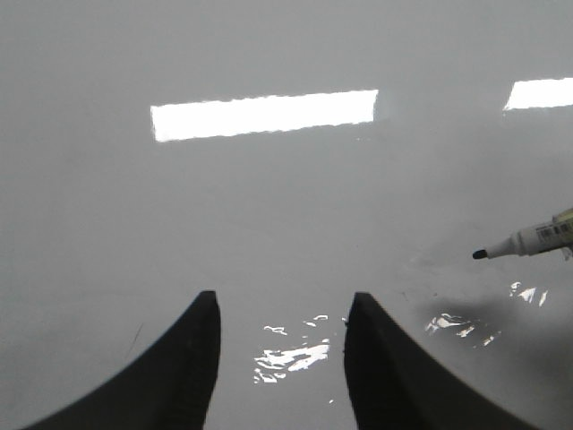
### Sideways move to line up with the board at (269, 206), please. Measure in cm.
left by 0.7

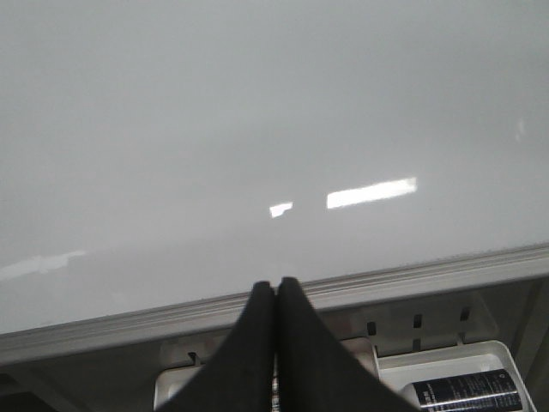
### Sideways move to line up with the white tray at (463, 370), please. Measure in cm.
right by 16.9

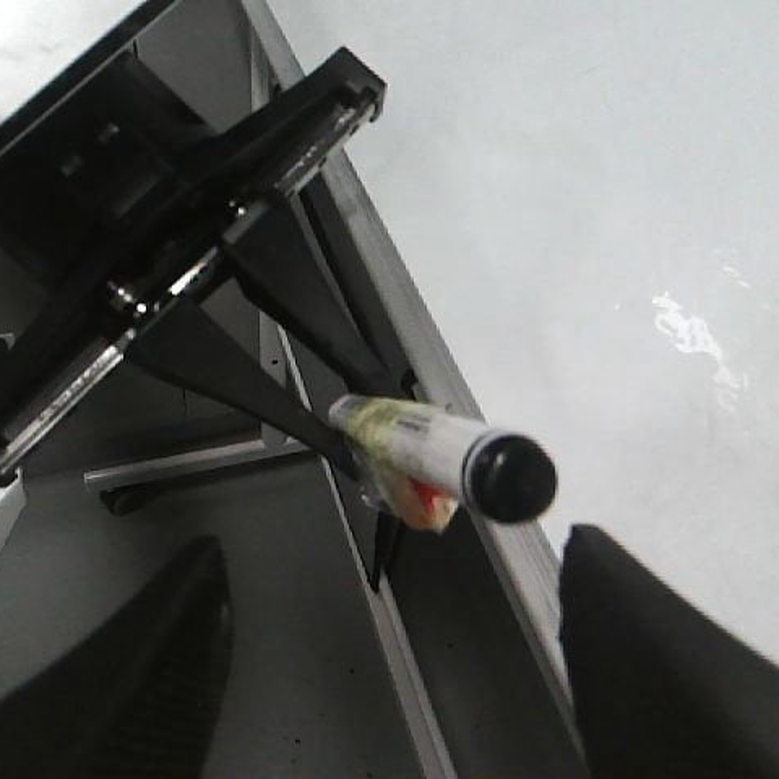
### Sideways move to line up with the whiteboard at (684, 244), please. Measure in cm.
right by 11.2

